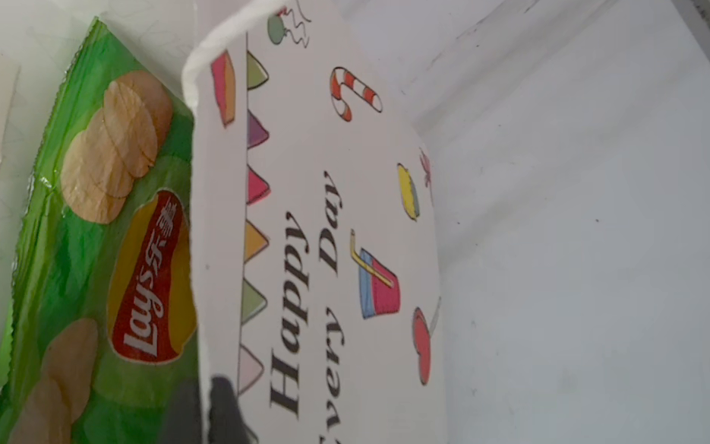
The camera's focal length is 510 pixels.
Give me the depth of the green chips bag located at column 111, row 275. I need it in millimetres. A rough figure will do. Answer in a sentence.

The green chips bag located at column 111, row 275 appears at a camera distance of 195 mm.

Give me the depth of the white paper bag located at column 323, row 237. I need it in millimetres. A rough figure will do. Answer in a sentence.

The white paper bag located at column 323, row 237 appears at a camera distance of 167 mm.

Give me the depth of point column 145, row 156. I need it in millimetres. A rough figure will do. Answer in a sentence.

Point column 145, row 156 appears at a camera distance of 211 mm.

